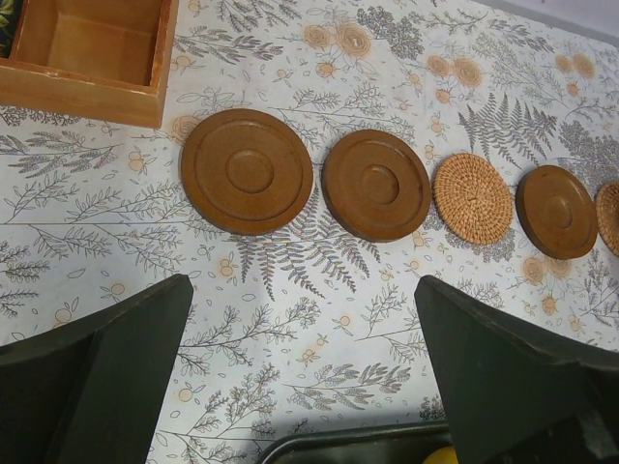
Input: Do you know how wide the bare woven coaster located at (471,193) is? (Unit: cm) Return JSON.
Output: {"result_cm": 9.9}
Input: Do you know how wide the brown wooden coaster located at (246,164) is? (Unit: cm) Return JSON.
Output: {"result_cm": 10.8}
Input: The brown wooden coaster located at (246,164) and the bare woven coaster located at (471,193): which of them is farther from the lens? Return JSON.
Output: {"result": "bare woven coaster"}
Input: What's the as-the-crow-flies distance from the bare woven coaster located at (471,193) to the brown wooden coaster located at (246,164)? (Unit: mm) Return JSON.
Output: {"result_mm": 231}
